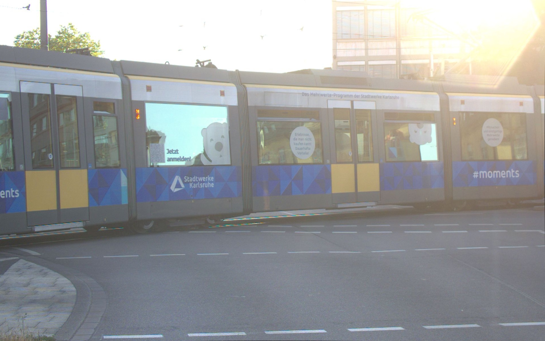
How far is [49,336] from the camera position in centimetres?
806

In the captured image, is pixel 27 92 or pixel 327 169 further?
pixel 327 169

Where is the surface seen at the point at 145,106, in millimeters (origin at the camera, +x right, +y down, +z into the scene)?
(-2753, -1314, 21389)

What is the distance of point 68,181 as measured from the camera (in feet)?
54.0

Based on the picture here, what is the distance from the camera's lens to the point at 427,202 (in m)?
23.8

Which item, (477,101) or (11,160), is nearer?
(11,160)

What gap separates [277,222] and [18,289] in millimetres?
10927

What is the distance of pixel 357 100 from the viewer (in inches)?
883

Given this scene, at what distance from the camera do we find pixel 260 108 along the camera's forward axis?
67.6 feet

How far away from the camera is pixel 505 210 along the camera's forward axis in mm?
25465

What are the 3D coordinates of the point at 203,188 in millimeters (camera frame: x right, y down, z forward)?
(-1345, 428, 19379)

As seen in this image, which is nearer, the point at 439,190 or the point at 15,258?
the point at 15,258

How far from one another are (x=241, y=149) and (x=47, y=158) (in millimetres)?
5255

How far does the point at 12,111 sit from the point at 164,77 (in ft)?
13.8

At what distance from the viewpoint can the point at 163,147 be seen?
60.8ft

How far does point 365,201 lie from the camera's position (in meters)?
22.4

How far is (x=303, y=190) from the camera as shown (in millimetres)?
21307

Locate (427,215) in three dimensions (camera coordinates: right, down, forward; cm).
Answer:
(385, 118, 2393)

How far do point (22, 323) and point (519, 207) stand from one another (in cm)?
2002

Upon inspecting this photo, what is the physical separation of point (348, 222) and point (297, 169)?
1.68m

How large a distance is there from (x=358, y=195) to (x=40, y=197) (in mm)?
8684

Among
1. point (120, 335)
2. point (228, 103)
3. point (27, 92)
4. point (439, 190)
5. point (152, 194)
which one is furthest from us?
point (439, 190)

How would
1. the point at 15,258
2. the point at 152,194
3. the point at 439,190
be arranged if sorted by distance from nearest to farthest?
the point at 15,258, the point at 152,194, the point at 439,190
